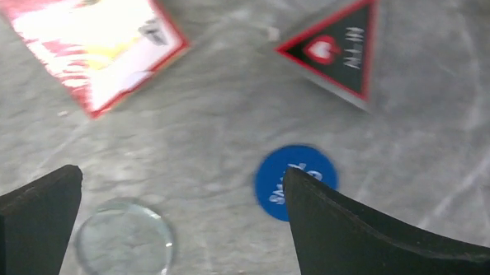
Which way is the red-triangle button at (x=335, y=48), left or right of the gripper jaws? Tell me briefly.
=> Should be right.
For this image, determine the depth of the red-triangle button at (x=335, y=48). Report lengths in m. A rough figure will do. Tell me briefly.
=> Estimated at 0.18 meters.
